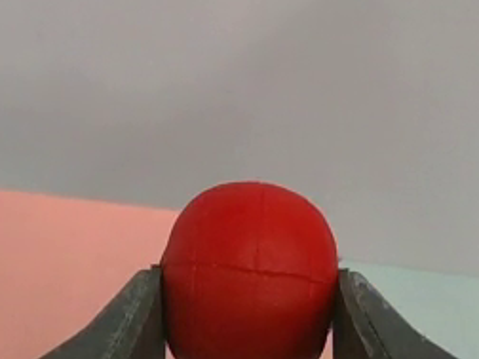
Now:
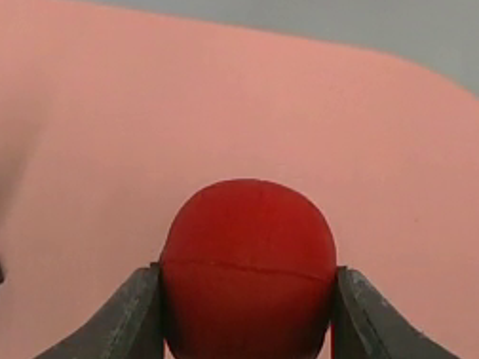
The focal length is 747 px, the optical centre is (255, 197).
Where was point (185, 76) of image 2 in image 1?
[34, 239]
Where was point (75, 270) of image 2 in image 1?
out of view
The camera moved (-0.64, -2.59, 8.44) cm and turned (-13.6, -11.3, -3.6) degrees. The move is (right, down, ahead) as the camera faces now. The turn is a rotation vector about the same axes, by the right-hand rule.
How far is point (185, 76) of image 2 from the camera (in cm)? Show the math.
Same point in image 1: (34, 239)
Lens distortion: small
Without the rotation = (34, 239) rotated by (13.6, 11.3, 3.6) degrees = (189, 52)
Parallax in y = 52 − 76 = -24 px
Pixels from centre = 52 − 197 = -145 px
Depth = (focal length × move down − pixels from centre × move ahead) / parallax = (747 × (-2.59) − (-145) × 8.44) / (-24) = (-1934.73 − (-1223.8)) / (-24) = -710.93 / (-24) = 29.6 cm
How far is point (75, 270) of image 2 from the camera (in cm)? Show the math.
Same point in image 1: out of view, so can't triangulate
Depth ≈ 25.6 cm
